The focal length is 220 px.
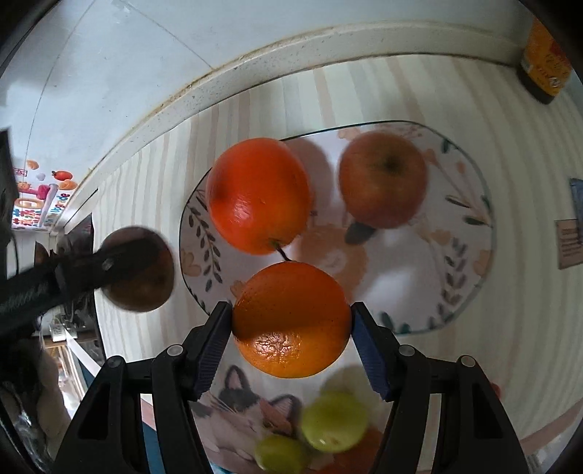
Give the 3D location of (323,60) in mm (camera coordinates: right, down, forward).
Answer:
(36, -210, 186)

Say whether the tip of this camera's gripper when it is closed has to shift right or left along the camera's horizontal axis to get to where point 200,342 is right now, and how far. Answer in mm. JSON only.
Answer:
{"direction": "left", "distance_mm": 36}

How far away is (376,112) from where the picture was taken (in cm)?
17.2

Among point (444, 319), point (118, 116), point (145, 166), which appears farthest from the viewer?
point (145, 166)

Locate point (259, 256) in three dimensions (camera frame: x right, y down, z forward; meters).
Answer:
(-0.027, 0.008, 0.199)

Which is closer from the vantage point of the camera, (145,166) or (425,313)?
(425,313)

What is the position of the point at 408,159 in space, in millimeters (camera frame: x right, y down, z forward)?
(65, -48, 105)

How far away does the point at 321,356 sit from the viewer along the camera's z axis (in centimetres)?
9.4

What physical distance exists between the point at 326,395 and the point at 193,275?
167 millimetres

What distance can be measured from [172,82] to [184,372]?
30.5cm

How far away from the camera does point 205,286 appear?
206 mm

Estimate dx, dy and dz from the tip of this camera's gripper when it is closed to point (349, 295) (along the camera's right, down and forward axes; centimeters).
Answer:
(4.4, 0.1, 3.9)

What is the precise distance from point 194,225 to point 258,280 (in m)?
0.14

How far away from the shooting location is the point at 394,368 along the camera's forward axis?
0.06m

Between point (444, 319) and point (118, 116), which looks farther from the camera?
point (118, 116)

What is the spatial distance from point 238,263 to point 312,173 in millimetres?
105

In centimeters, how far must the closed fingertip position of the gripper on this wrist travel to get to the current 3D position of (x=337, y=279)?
5.8

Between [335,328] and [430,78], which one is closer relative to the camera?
[335,328]

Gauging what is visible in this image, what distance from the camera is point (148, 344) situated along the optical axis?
277mm

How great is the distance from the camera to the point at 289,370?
9.7cm

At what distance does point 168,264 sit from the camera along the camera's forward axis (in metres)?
0.13

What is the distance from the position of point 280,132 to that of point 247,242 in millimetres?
131

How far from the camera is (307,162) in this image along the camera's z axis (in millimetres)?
181

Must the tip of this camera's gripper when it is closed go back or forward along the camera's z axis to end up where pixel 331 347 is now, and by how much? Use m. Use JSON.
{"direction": "back", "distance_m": 0.035}

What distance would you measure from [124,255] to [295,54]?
0.806ft

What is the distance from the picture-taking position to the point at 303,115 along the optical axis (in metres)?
0.20

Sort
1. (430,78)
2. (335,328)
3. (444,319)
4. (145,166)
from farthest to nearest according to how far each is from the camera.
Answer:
1. (145,166)
2. (430,78)
3. (444,319)
4. (335,328)
